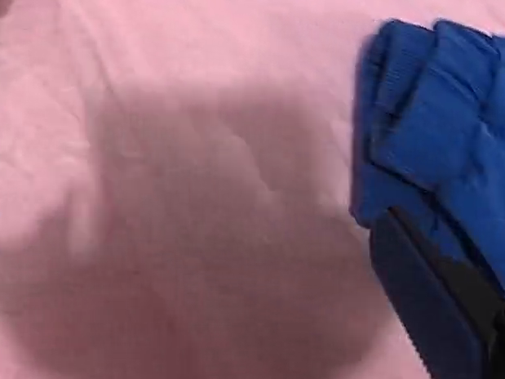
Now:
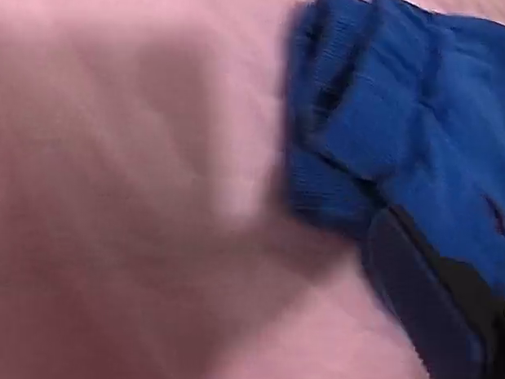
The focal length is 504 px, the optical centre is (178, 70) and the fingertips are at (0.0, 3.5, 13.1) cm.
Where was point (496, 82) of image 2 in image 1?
out of view
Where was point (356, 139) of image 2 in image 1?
[411, 151]
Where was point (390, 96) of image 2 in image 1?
[445, 112]
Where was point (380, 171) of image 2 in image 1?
[437, 182]
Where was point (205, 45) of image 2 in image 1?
[283, 76]
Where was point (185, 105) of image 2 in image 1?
[263, 129]
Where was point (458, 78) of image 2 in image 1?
out of view
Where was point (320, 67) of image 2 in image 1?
[383, 90]
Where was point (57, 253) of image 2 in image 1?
[145, 262]
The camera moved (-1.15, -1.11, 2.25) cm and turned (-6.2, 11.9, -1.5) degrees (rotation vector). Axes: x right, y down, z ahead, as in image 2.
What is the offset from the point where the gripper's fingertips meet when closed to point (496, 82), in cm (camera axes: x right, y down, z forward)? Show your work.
In image 1: out of view, so can't triangulate
Depth by eye: about 20.9 cm
Right of the camera: about 15.4 cm
Down from the camera: about 0.6 cm
Offset = (right, down, depth) - fingertips = (15.4, 0.6, 20.9) - (0.0, 3.5, 13.1) = (15.4, -2.9, 7.8) cm
Between the fingers? no
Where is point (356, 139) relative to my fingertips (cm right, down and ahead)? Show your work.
In image 1: (411, 151)
Lens distortion: too large to triangulate
Depth by eye: about 17.9 cm
Right of the camera: about 6.6 cm
Down from the camera: about 2.6 cm
Offset = (right, down, depth) - fingertips = (6.6, 2.6, 17.9) - (0.0, 3.5, 13.1) = (6.6, -0.9, 4.8) cm
Between the fingers? no
